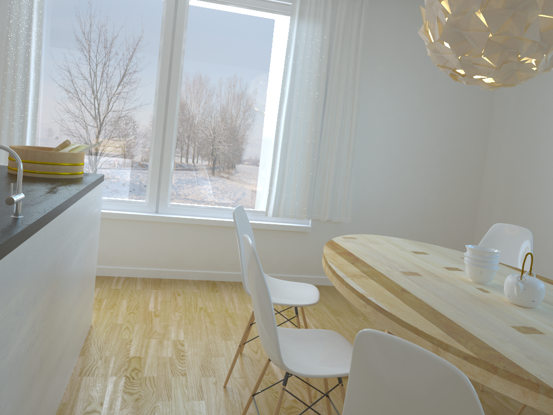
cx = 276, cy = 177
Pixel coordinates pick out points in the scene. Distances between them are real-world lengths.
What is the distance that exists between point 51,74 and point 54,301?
8.54 feet

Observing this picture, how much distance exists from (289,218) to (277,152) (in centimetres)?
63

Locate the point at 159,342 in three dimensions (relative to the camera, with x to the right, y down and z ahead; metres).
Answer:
(-0.70, 0.99, 2.85)

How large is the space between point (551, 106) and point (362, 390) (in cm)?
368

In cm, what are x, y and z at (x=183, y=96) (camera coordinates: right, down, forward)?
(-80, -69, 409)

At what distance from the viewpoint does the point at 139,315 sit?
10.6ft

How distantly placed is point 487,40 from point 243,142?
2.67 m

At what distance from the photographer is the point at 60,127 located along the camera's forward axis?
12.8 ft

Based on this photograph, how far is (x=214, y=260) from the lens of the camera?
165 inches

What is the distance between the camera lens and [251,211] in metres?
4.29

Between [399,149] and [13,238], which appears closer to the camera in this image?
[13,238]

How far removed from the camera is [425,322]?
1.58 metres

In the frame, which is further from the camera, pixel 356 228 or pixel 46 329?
pixel 356 228

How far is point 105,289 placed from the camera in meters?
3.65

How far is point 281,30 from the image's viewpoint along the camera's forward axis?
4.21 metres

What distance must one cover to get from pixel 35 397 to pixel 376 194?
336cm

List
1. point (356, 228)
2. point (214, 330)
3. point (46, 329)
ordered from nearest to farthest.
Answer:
point (46, 329) → point (214, 330) → point (356, 228)

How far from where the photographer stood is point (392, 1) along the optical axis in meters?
4.31

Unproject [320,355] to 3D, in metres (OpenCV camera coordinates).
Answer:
(0.17, 0.70, 1.88)

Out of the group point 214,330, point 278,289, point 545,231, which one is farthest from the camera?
point 545,231

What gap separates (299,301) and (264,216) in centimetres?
188

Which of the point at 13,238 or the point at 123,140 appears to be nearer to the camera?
the point at 13,238

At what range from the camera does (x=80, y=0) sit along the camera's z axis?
3836 mm
